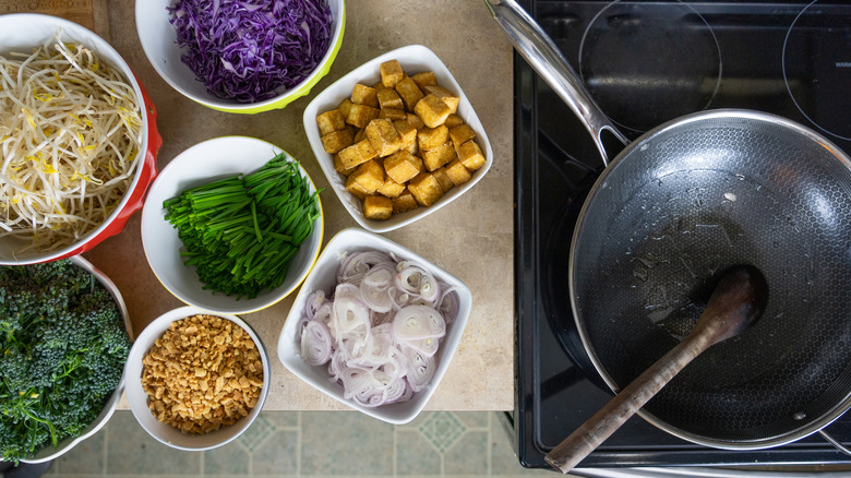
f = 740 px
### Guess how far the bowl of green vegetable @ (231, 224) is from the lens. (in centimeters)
~67.7 cm

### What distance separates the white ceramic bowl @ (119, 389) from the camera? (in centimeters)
~68.9 cm

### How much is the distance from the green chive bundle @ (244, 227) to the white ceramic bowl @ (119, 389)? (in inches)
~7.6 in

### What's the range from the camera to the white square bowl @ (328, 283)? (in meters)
~0.698 m

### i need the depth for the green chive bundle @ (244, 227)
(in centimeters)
~68.1 cm

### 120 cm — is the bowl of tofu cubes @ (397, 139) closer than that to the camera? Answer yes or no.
yes

